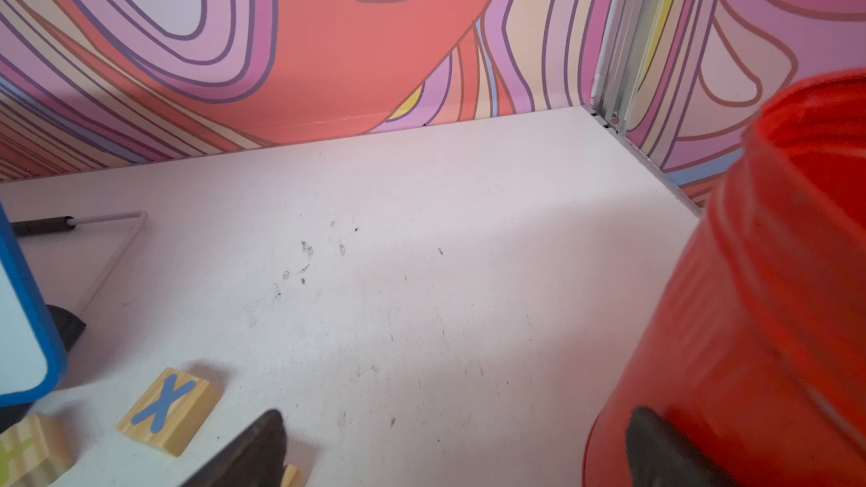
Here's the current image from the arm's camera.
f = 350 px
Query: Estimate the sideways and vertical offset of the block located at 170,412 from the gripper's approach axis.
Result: It's 147 millimeters left and 67 millimeters down in the gripper's frame.
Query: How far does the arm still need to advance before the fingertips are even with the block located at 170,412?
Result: 54 millimeters or so.
